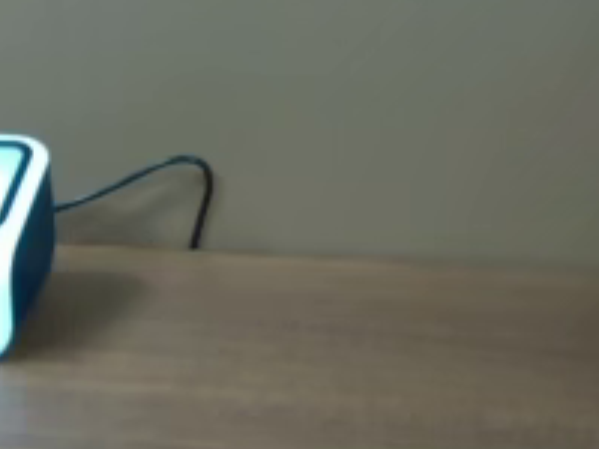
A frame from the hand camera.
The range from the camera to the surface at <211, 217> is 64.2 cm.
Measured from the camera, the surface at <22, 34> is 60.9 cm away.
From the viewpoint of this photo, the surface at <190, 258> is 63.0 cm away.
